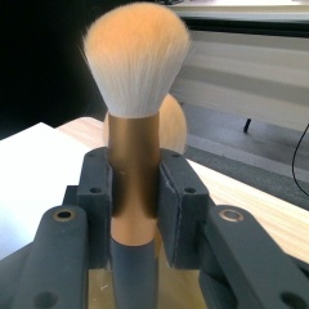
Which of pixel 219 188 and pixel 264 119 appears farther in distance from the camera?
pixel 264 119

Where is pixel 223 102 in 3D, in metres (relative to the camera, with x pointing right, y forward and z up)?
(0.330, 1.450, 0.257)

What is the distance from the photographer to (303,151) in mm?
1565

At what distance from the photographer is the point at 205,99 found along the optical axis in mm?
1505

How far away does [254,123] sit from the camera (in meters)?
1.85

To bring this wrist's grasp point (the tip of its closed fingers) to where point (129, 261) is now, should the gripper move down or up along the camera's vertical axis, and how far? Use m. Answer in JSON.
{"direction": "down", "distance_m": 0.028}

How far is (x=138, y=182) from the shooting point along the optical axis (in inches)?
3.46

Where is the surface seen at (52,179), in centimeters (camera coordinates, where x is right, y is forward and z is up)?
(-13.7, 35.9, -3.4)

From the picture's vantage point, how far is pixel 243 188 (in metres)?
0.38

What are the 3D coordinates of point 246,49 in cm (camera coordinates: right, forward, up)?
(38.3, 126.3, 44.6)

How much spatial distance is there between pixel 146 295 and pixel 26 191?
0.972ft

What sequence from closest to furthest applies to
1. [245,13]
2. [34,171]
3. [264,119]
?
[34,171] → [245,13] → [264,119]

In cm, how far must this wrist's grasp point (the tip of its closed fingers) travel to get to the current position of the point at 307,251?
26.2

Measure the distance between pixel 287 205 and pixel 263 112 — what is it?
108.2cm

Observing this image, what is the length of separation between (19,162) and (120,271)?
359mm

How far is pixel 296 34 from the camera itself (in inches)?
31.64

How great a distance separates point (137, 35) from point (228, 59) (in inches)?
53.43

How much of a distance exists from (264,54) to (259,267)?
4.338 feet

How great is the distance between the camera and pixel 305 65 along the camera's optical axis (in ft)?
3.82

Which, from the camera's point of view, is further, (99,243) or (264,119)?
(264,119)

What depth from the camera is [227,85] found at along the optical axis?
1.40 m

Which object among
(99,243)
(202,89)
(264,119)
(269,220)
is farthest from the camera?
(202,89)

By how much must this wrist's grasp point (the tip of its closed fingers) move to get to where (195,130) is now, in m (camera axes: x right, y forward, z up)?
(0.255, 1.707, 0.156)

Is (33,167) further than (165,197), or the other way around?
(33,167)

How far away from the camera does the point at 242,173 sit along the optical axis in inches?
57.08

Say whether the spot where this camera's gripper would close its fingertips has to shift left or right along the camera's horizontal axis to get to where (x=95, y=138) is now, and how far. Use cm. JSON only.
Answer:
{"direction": "left", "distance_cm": 9.1}

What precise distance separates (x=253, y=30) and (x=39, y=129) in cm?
69.4
